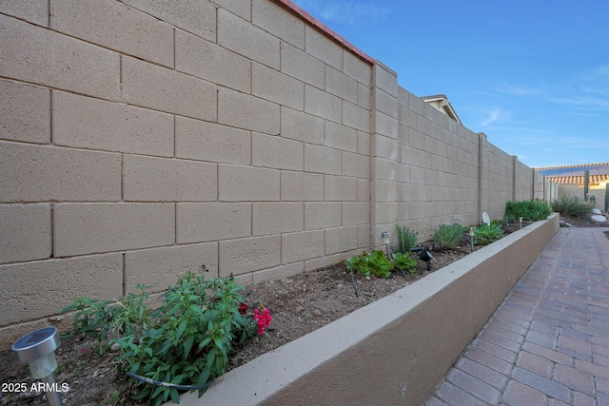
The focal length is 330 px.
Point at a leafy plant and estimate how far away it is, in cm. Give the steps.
Location: (110, 316)
Endpoints: (72, 322), (147, 309)
Size in pixels = √((147 - 72)² + (322 - 309)²) = 76 px
Real size ≈ 23.9 cm
Depth = focal length · real size / size in pixels = 330 · 23.9 / 76 = 103.8 cm
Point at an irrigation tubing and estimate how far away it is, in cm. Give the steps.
Location: (168, 384)
Endpoints: (127, 375), (207, 387)
Size in pixels = √((207 - 127)² + (387 - 375)²) = 81 px
Real size ≈ 22.9 cm
Depth = focal length · real size / size in pixels = 330 · 22.9 / 81 = 93.3 cm
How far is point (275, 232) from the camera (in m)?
1.420
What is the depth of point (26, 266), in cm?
106.0
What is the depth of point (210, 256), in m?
1.285
